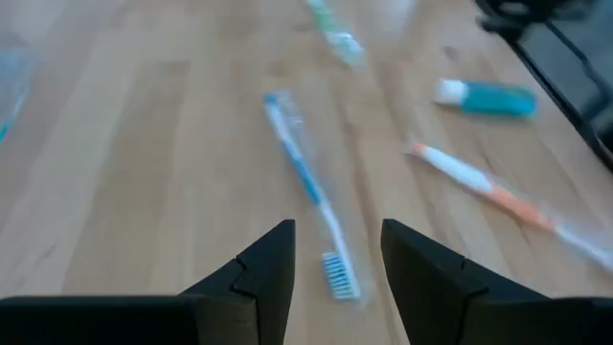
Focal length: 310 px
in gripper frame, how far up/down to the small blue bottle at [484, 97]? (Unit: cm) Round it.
Up 3 cm
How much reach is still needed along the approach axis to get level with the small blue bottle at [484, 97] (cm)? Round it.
20 cm
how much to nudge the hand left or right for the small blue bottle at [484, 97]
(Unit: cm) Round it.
Right 15 cm
